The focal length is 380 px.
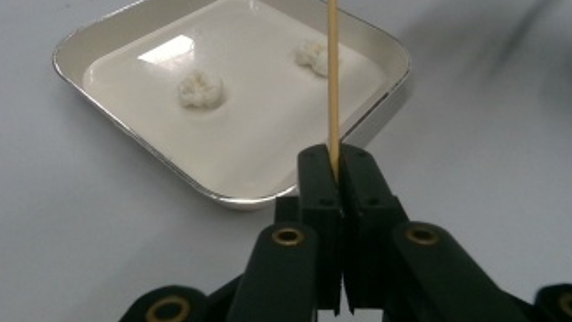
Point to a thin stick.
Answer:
(332,51)

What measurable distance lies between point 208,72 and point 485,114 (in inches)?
6.37

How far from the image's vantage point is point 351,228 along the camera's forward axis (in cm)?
7.8

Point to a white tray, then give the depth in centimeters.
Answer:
(88, 42), 20.5 centimeters

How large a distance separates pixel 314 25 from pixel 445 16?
0.356 feet

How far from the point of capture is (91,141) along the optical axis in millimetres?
181

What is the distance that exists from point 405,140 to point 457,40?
0.367 ft

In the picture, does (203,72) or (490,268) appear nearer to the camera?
(490,268)

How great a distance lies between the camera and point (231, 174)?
0.571 feet

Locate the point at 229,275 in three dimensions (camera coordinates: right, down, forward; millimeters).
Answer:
(-22, 44, 147)

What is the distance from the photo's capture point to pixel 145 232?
155 mm

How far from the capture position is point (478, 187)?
7.24 inches

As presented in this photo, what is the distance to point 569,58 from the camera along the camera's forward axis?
0.260m

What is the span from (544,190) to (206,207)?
16.5 cm

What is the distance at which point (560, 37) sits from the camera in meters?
0.276

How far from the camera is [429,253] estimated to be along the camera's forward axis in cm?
6.1

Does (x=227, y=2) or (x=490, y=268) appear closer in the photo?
(x=490, y=268)

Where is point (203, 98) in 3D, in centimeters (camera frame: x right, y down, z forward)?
(-4.2, -3.2, 19.0)

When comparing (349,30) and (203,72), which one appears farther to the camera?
(349,30)
